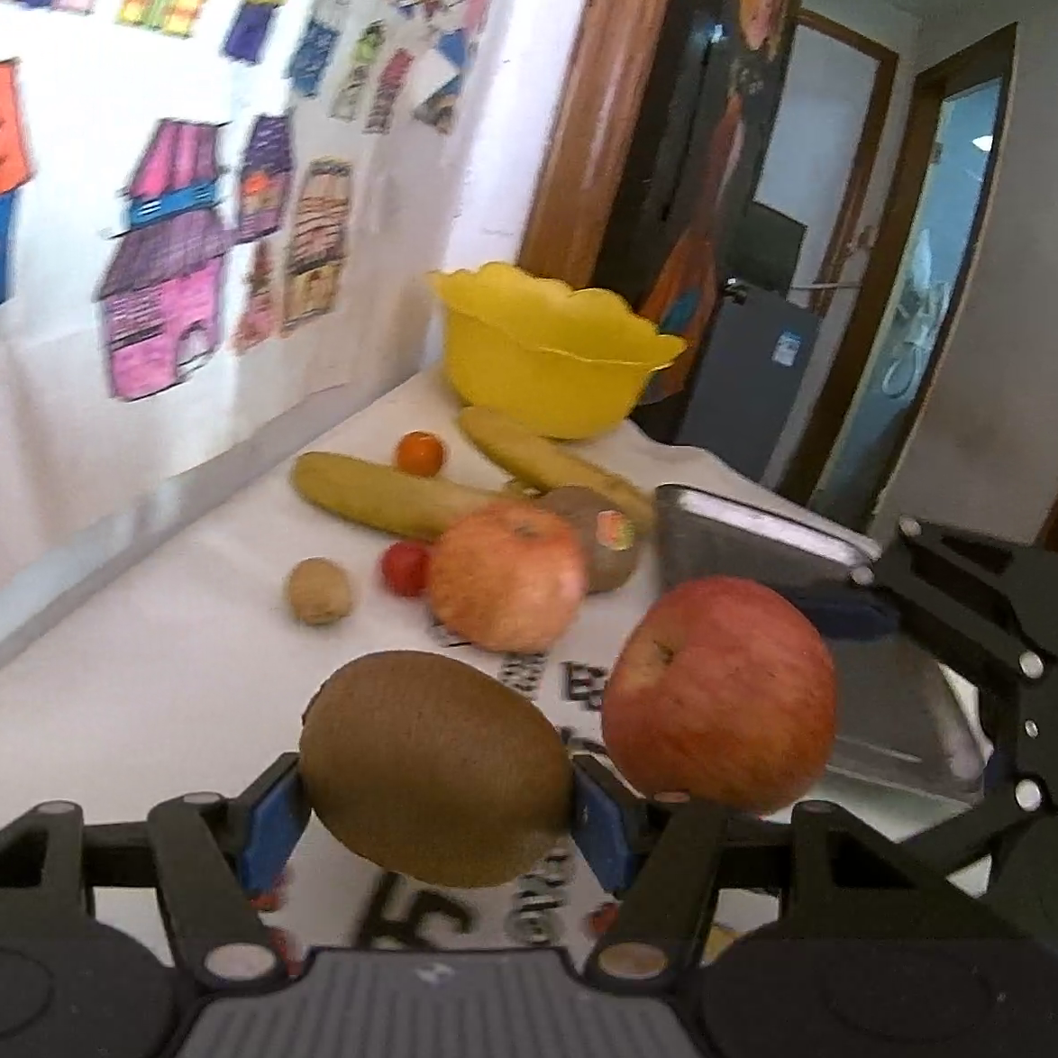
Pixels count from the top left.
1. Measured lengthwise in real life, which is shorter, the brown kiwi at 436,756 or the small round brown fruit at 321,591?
the small round brown fruit
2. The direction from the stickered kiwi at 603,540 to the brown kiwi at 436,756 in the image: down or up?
down
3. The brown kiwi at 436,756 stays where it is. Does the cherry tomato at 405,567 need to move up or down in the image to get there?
down
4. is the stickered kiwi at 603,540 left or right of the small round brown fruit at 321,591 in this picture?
right
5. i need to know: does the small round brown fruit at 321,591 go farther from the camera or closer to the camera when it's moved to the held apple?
closer
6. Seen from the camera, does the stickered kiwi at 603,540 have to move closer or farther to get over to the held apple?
closer
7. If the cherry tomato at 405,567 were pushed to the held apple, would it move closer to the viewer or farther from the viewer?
closer
